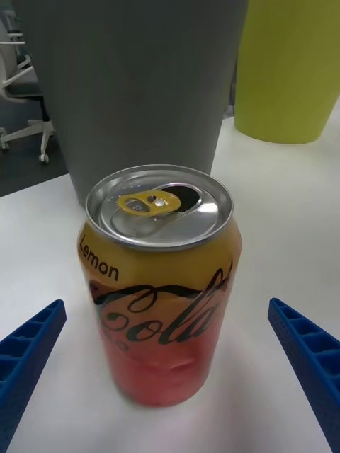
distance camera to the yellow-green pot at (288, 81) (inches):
16
